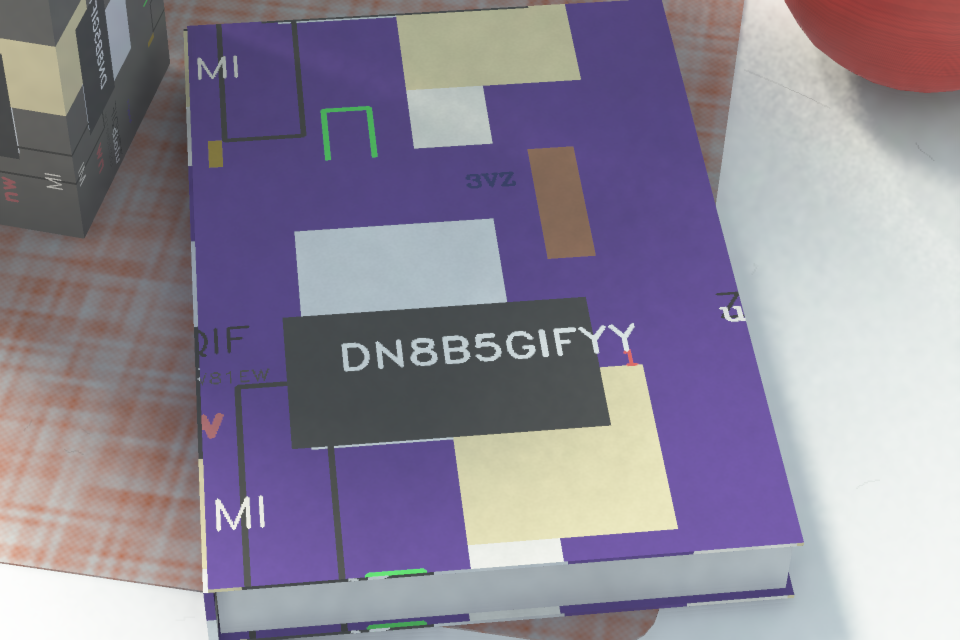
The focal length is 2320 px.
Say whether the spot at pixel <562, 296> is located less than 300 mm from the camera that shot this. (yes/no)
No

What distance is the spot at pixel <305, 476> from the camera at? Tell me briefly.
482 mm.

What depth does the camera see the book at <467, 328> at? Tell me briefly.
Depth: 512 mm.

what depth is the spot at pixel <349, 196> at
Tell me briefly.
That's 541 mm.

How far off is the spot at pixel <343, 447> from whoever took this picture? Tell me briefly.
487 mm, roughly.

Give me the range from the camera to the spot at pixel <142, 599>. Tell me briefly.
Around 483 mm.

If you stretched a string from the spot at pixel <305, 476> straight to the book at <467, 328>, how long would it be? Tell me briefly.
Somewhere around 54 mm.

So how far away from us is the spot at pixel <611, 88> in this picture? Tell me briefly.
Somewhere near 569 mm.

